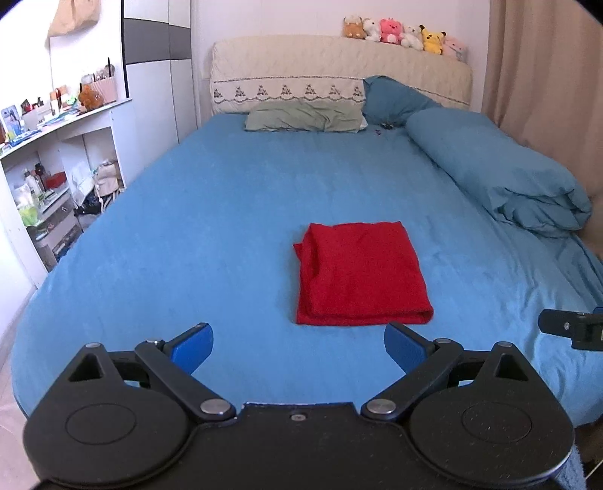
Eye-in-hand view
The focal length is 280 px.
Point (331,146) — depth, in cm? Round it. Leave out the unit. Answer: 113
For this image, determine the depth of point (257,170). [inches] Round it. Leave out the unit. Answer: 36
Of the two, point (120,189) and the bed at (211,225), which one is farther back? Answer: point (120,189)
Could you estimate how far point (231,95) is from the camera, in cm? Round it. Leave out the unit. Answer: 155
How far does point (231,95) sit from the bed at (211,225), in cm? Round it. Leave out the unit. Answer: 137
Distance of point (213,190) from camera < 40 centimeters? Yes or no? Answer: No.
